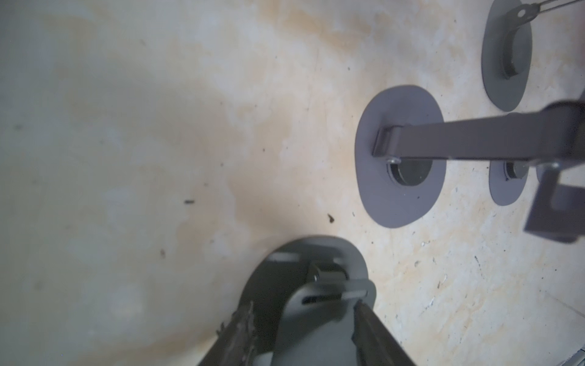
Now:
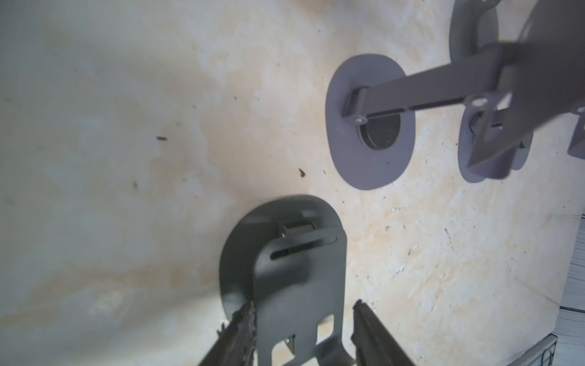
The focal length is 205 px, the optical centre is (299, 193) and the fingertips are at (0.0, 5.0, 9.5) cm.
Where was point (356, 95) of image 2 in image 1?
[387, 133]
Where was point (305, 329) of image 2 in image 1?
out of view
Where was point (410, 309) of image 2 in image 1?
[438, 343]
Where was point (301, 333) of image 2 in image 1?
out of view
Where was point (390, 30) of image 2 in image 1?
[421, 58]
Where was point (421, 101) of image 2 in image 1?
[472, 154]
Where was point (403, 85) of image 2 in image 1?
[447, 133]
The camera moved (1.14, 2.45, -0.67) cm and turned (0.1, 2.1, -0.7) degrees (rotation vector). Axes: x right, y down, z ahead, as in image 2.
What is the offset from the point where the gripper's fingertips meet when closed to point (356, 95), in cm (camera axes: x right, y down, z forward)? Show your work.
Match in image 1: (387, 133)
Lens distortion: small
Corrected for the turn = (387, 133) rotated by (-0.1, -2.1, 0.7) degrees = (379, 135)
Shift in y = 135 - 95 = 40 px
Pixels from centre = 135 - 193 = -58 px
Depth = (focal length * move down - pixels from centre * move ahead) / shift = (205 * 2.45 - (-58) * (-0.67)) / 40 = (502.25 - 38.86) / 40 = 463.39 / 40 = 11.6 cm
Right of the camera ≈ 3.2 cm
Down from the camera ≈ -5.2 cm
Offset = (right, down, depth) - fingertips = (3.2, -5.2, 11.6) - (0.0, 5.0, 9.5) = (3.2, -10.2, 2.1) cm
If I closed now, would that point be between the fingertips? no
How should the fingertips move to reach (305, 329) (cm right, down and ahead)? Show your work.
Match in image 1: out of view, so can't triangulate
Depth by eye ≈ 11.2 cm
Right of the camera ≈ 0.3 cm
Down from the camera ≈ 6.9 cm
Offset = (right, down, depth) - fingertips = (0.3, 6.9, 11.2) - (0.0, 5.0, 9.5) = (0.3, 1.9, 1.7) cm
If I closed now, would that point be between the fingertips? no
